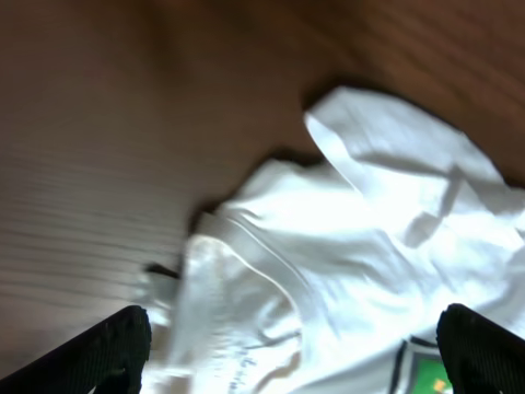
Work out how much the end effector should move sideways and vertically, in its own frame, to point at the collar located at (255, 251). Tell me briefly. It's 2.5 centimetres to the left and 5.9 centimetres down.
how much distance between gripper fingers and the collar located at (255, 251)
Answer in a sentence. The separation between the fingertips and the collar located at (255, 251) measures 13.5 centimetres.
